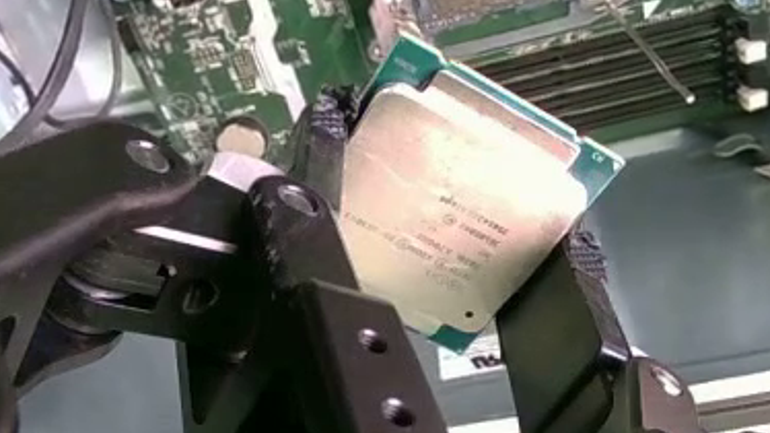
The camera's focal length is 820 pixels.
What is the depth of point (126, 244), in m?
0.103
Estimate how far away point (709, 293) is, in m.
0.259
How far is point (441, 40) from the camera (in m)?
0.314
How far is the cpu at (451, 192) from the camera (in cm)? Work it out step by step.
Actual size ≈ 4.3 cm
Edges: (356, 118), (540, 262)
Size in pixels = √((540 − 356)² + (262 − 118)²) = 234 px
Distance = focal length × actual size / size in pixels = 820 × 4.3 / 234 = 15.1 cm
